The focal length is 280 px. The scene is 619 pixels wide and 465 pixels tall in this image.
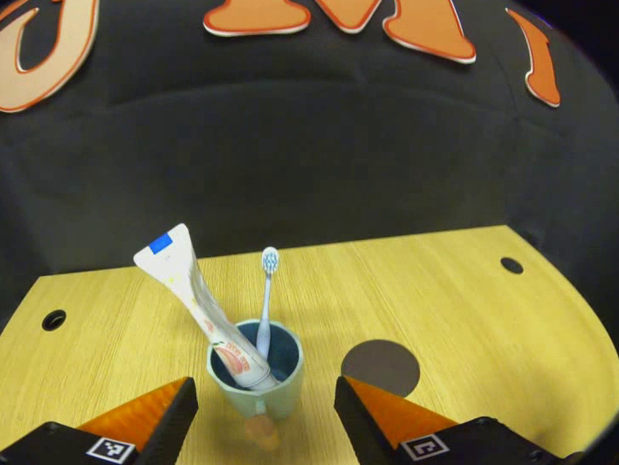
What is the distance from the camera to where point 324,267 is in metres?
0.49

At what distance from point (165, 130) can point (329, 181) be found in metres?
0.26

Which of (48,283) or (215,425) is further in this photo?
(48,283)

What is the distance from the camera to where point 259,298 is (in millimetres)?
417

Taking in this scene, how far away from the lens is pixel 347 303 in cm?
41.4

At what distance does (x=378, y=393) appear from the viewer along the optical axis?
4.34 inches

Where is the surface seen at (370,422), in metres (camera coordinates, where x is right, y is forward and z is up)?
(0.030, 0.084, -0.085)

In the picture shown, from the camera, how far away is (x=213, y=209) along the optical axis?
0.42m

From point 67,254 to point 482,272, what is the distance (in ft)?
2.84

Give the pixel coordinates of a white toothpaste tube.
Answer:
(203, 306)

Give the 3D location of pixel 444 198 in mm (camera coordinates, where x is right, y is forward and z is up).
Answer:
(281, 514, 84)

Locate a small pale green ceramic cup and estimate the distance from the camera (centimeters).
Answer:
(278,401), 19.4 centimeters

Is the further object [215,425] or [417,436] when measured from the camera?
[215,425]

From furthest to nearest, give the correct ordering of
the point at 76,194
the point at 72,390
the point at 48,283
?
1. the point at 48,283
2. the point at 76,194
3. the point at 72,390

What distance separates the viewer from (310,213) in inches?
18.43

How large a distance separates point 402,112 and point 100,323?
621mm

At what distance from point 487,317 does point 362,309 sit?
23.3cm

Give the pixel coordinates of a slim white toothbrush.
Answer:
(268, 297)

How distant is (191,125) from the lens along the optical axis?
31.4 cm

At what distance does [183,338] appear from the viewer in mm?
332
